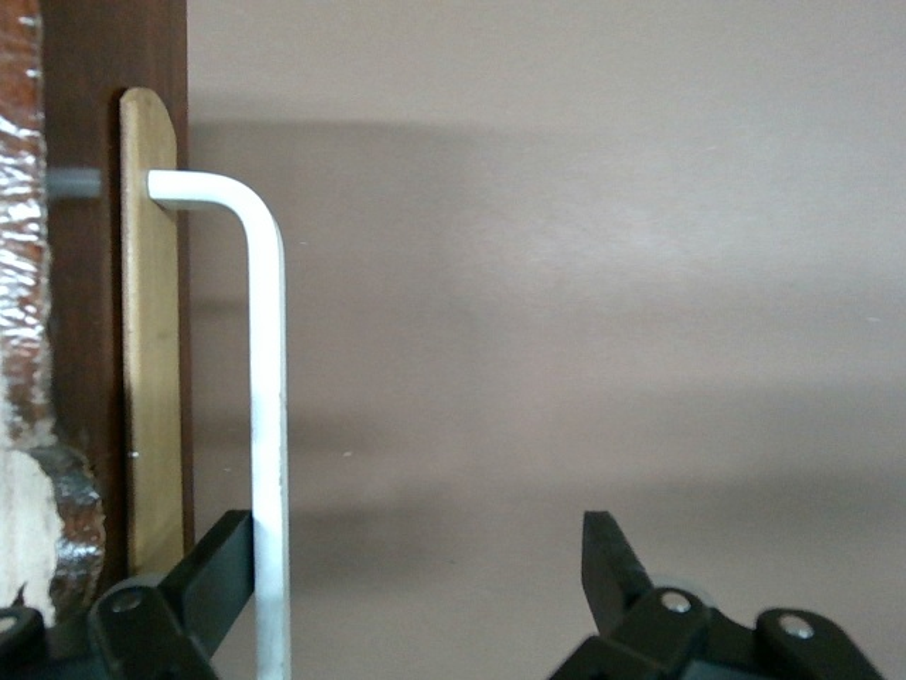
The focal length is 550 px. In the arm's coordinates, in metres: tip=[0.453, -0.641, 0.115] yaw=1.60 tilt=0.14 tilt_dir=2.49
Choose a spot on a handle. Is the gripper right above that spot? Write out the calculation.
Handle: pixel (268, 410)
Spot straight below the gripper: (417, 469)
Error right in the image ≈ -0.038 m
Error up in the image ≈ 0.046 m
Image right, in the arm's axes = (cos(yaw), sin(yaw)) = (cos(1.60), sin(1.60)) = (-0.029, 1.000)
Image up, in the arm's axes = (-sin(yaw), cos(yaw)) = (-1.000, -0.029)
Move = error right × image right + error up × image up = -0.038 × (-0.029, 1.000) + 0.046 × (-1.000, -0.029) = (-0.045, -0.039) m
Target = tip + move = (0.453, -0.641) + (-0.045, -0.039) = (0.408, -0.680) m
Distance to move = √((-0.045)² + (-0.039)²) = 0.060 m
Lined up (within 0.02 m)? 0.060 ≥ 0.02, so no
